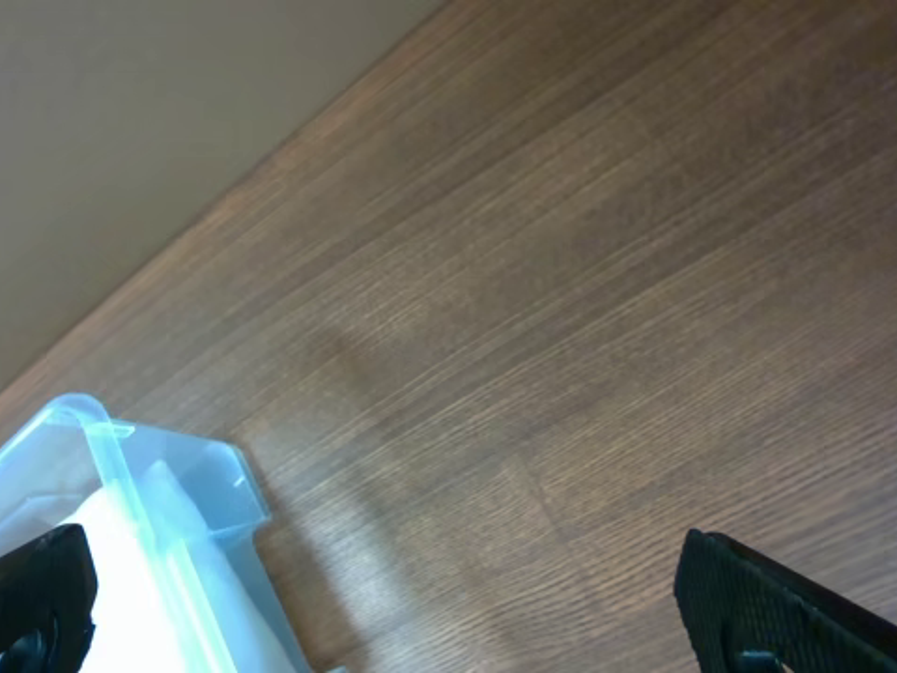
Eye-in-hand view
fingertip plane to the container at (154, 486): 177 millimetres
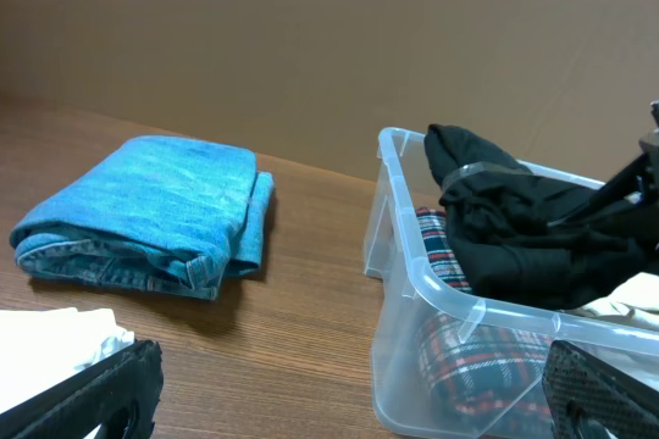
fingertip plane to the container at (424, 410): 107 millimetres
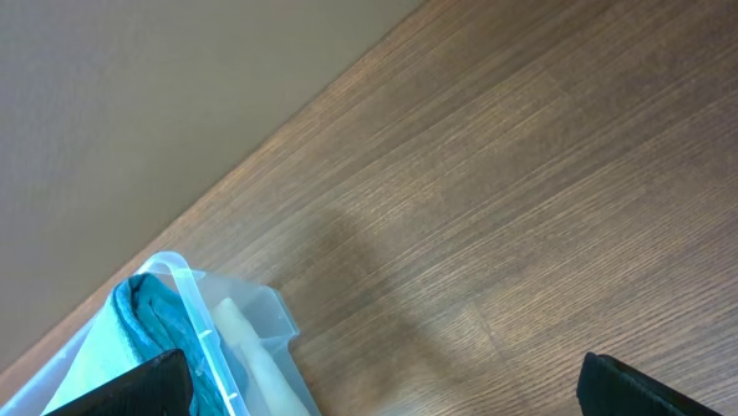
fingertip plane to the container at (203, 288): 191 millimetres
